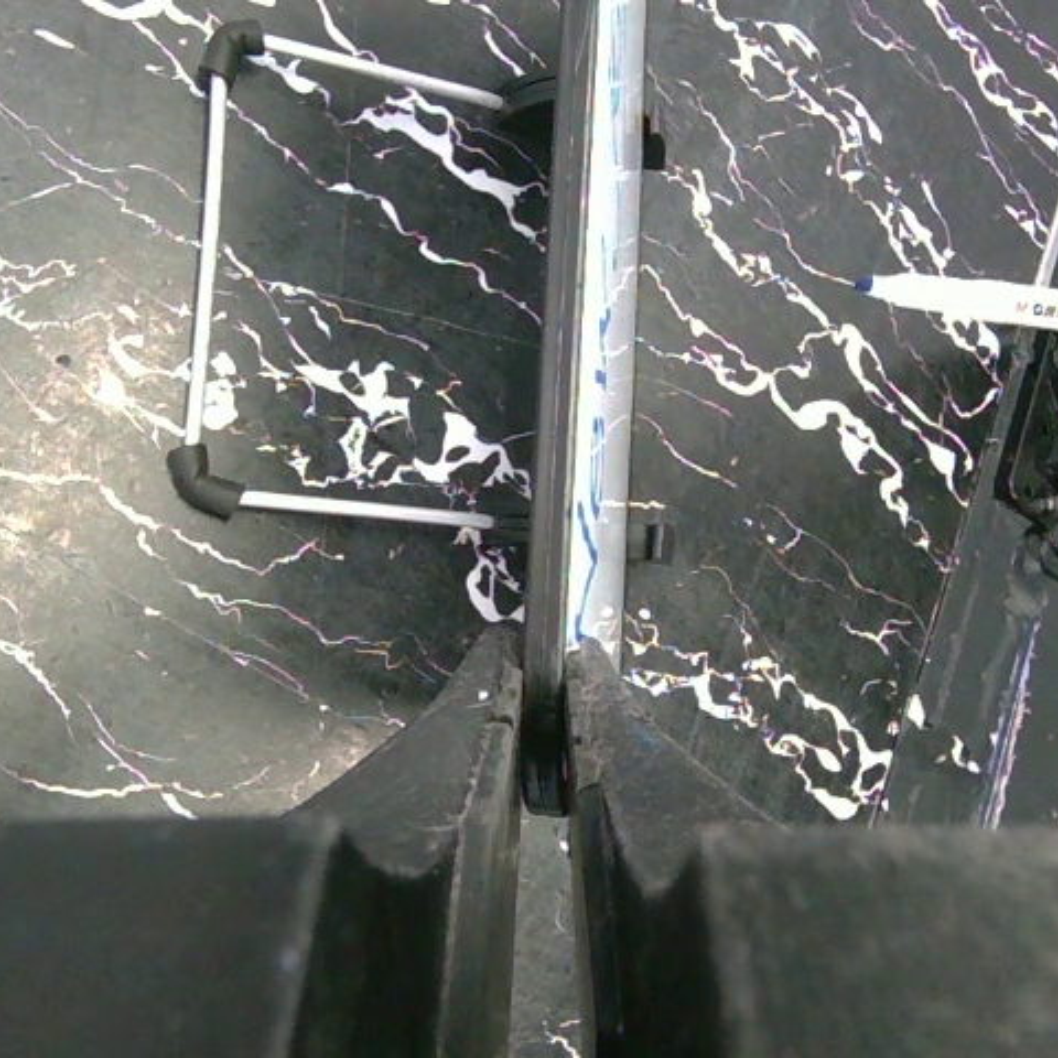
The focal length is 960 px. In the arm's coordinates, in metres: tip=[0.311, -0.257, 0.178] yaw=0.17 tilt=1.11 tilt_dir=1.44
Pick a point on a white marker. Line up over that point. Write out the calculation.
White marker: pixel (979, 298)
Spot straight below the gripper: (273, 668)
Error right in the image ~ 0.129 m
Error up in the image ~ 0.088 m
Image right, in the arm's axes = (cos(yaw), sin(yaw)) = (cos(0.17), sin(0.17)) = (0.986, 0.169)
Image up, in the arm's axes = (-sin(yaw), cos(yaw)) = (-0.169, 0.986)
Move = error right * image right + error up * image up = 0.129 * (0.986, 0.169) + 0.088 * (-0.169, 0.986) = (0.112, 0.109) m
Target = tip + move = (0.311, -0.257) + (0.112, 0.109) = (0.423, -0.148) m
Length of the move = sqrt(0.112**2 + 0.109**2) = 0.156 m
Lined up to begin with (within 0.02 m)? 0.156 >= 0.02, so no
